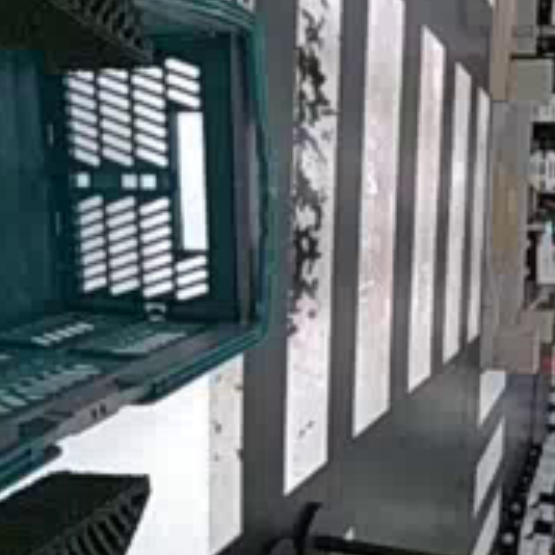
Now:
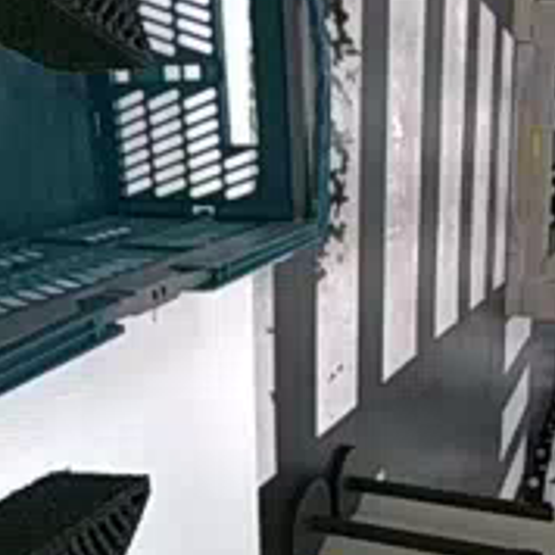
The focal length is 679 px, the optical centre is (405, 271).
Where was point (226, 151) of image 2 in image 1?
[177, 255]
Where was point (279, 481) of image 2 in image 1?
[243, 543]
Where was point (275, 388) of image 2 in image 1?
[243, 446]
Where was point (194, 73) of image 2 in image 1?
[150, 182]
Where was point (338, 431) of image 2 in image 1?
[305, 489]
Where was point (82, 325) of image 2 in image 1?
[20, 454]
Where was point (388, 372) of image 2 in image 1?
[359, 428]
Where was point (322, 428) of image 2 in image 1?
[290, 486]
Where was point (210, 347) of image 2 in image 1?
[163, 429]
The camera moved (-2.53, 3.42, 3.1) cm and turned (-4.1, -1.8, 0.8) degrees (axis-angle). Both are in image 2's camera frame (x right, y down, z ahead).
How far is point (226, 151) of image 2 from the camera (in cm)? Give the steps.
Match in image 1: (177, 255)
Lens distortion: small
Without the rotation = (177, 255) rotated by (4.1, 1.8, -0.8) degrees = (199, 210)
Disparity in y = 210 - 151 = 59 px
Pixels from centre = 210 - 271 = -61 px
Depth = (focal length * move down - pixels from centre * move ahead) / disparity = (679 * 3.42 - (-61) * 3.1) / 59 = (2322.18 - (-189.1)) / 59 = 2511.28 / 59 = 42.6 cm
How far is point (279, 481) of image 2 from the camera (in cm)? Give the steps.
Match in image 1: (243, 543)
Lens distortion: small
Without the rotation = (243, 543) rotated by (4.1, 1.8, -0.8) degrees = (273, 488)
Disparity in y = 488 - 481 = 7 px, too small to triangulate
Depth ~ 234.9 cm
